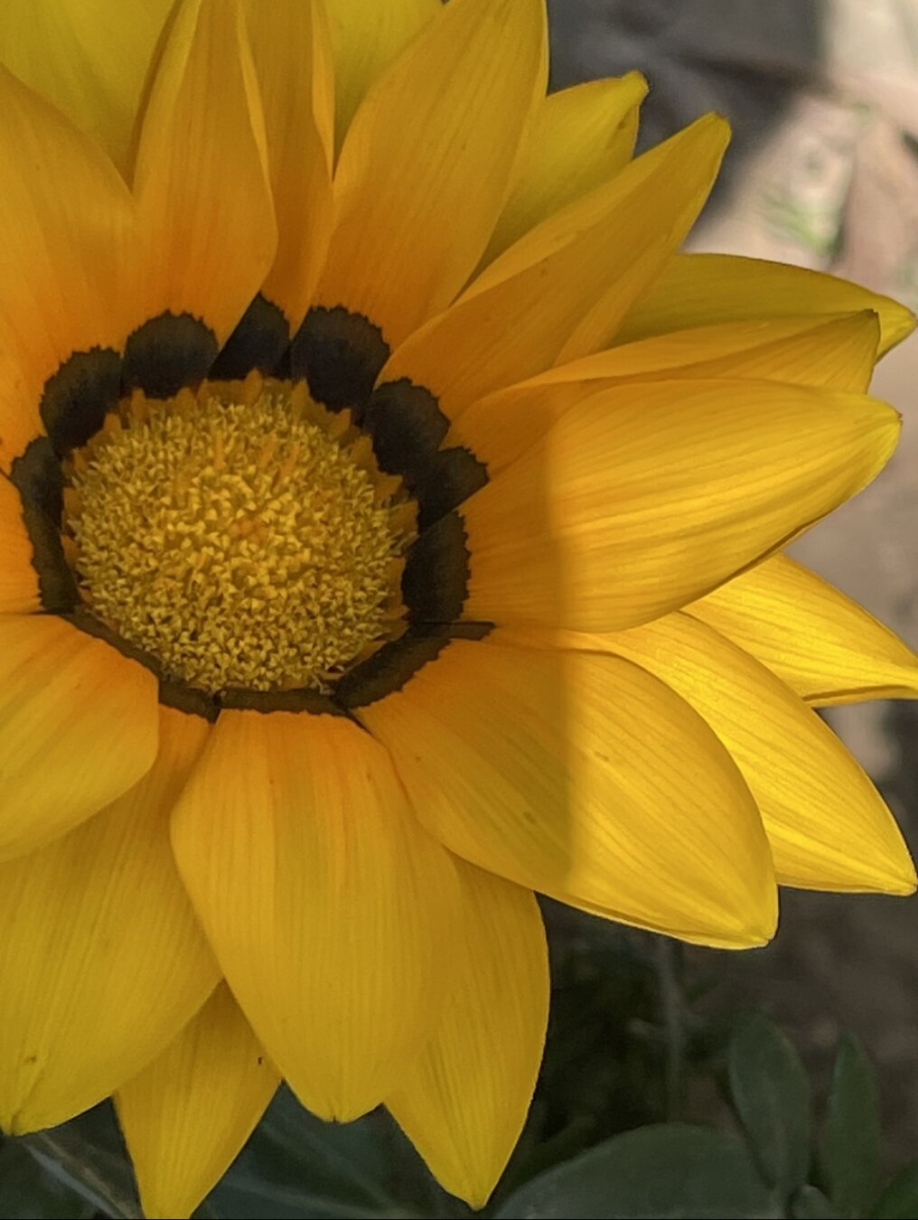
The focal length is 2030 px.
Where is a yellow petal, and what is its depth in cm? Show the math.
Location: (663, 497)
Opposite edges: (470, 577), (894, 412)
Apparent span = √((894 − 470)² + (577 − 412)²) = 455 px
Actual span ≈ 2.9 cm
Distance = focal length × actual span ÷ apparent span = 2030 × 2.9 ÷ 455 = 12.9 cm
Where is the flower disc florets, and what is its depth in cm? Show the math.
Location: (238, 536)
Opposite edges: (72, 465), (401, 609)
Apparent span = √((401 − 72)² + (609 − 465)²) = 359 px
Actual span ≈ 2.6 cm
Distance = focal length × actual span ÷ apparent span = 2030 × 2.6 ÷ 359 = 14.7 cm
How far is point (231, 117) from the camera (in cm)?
12.7
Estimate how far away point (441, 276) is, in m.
0.139
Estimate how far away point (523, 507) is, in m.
0.137
